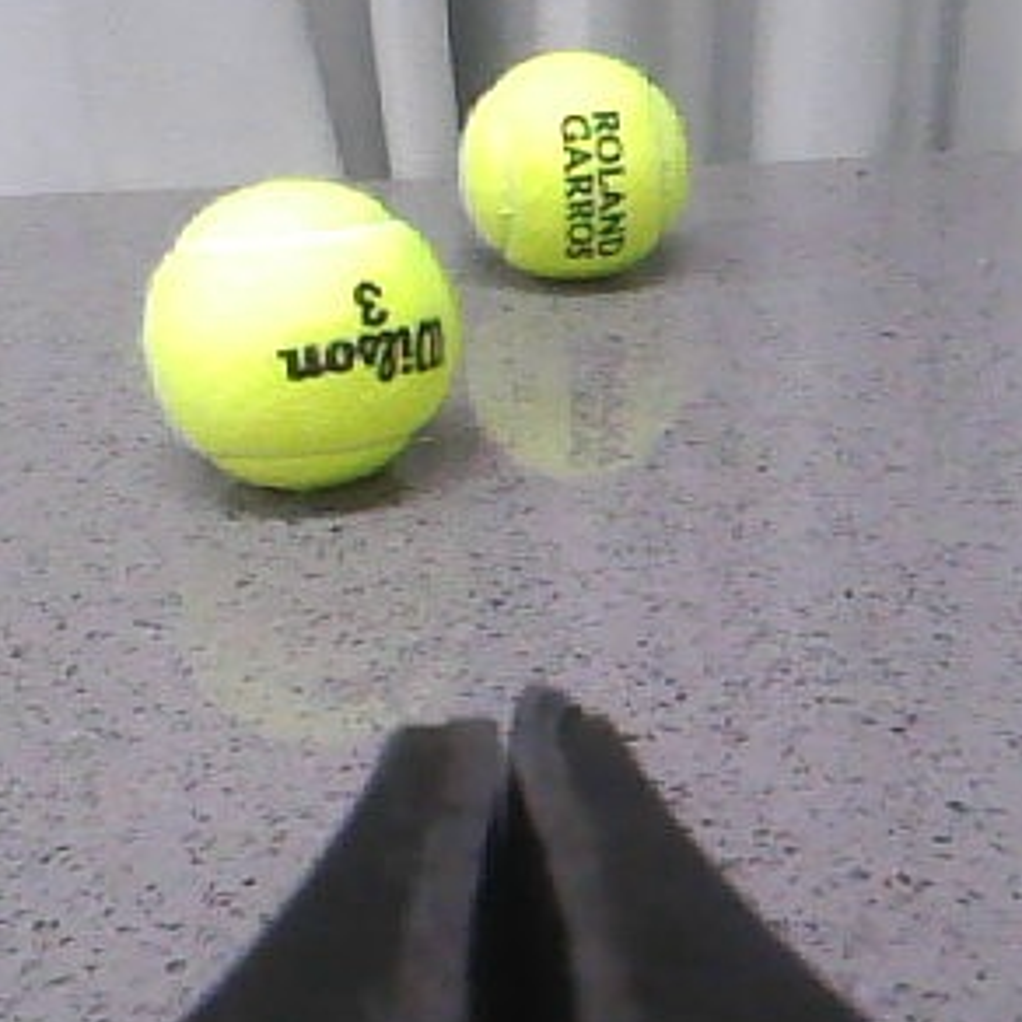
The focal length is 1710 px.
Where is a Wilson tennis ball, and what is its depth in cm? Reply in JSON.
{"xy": [299, 334], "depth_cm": 34.7}
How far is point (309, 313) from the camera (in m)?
0.348
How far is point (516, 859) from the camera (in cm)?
10.6
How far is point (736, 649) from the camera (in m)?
0.311
